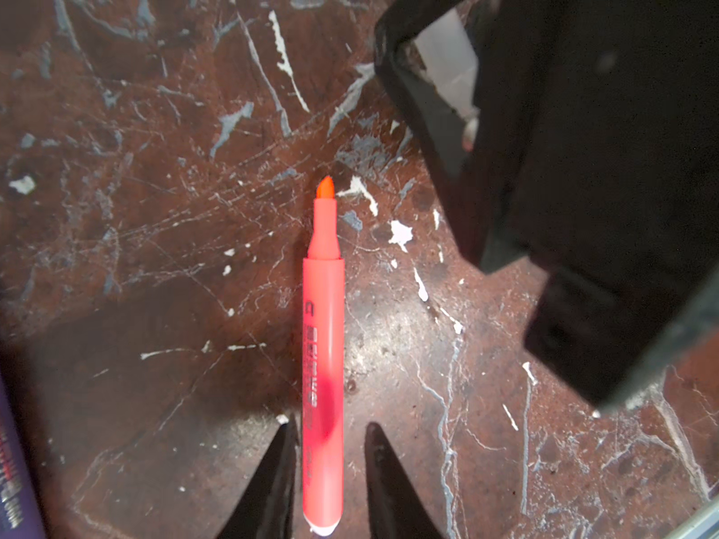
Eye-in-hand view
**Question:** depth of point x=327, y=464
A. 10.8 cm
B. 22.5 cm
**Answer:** A. 10.8 cm

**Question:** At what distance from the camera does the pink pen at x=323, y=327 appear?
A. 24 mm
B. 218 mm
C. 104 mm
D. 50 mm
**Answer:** C. 104 mm

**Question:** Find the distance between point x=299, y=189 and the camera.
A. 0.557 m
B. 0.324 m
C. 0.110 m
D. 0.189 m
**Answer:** C. 0.110 m

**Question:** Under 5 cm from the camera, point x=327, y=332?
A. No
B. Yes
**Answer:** A. No

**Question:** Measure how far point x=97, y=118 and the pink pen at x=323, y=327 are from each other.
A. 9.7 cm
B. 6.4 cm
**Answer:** A. 9.7 cm

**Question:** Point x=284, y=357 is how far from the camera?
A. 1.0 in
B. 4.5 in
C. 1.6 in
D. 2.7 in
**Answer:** B. 4.5 in

